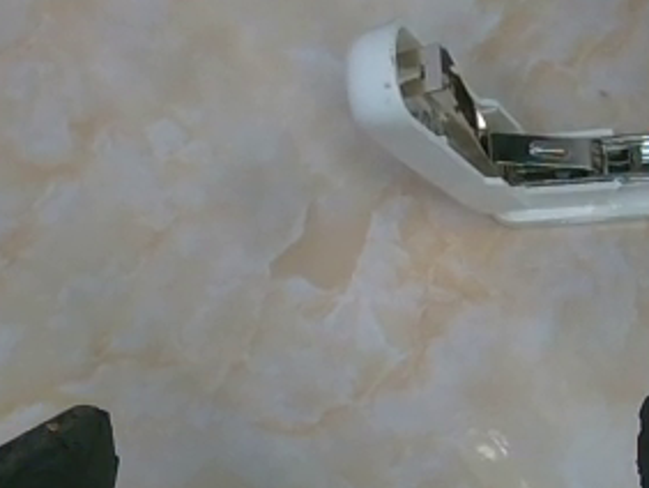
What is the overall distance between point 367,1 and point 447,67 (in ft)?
0.425

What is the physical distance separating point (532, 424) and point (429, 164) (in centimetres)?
10.6

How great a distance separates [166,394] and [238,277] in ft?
0.167

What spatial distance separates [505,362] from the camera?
0.316m

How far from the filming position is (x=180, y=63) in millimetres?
369

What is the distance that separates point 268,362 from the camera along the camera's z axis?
33.0cm

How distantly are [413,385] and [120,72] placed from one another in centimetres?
17.3

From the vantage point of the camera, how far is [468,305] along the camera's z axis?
324 mm

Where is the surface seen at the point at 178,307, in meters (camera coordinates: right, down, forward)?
(-0.055, 0.024, 0.342)

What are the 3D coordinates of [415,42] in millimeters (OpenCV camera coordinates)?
(24, -53, 240)

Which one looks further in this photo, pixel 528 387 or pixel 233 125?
pixel 233 125

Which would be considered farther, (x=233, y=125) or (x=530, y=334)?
(x=233, y=125)

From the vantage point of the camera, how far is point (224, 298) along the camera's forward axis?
1.115ft

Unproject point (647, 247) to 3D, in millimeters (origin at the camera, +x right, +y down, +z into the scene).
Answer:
(116, 1, 319)

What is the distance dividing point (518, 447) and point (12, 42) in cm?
26.1

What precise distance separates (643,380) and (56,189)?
235 mm

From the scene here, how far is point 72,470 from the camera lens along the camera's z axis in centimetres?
12.9

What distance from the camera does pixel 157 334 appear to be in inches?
13.40

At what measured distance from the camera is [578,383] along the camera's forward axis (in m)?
0.310

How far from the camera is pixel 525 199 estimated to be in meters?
0.309

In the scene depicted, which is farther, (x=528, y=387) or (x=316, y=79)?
(x=316, y=79)
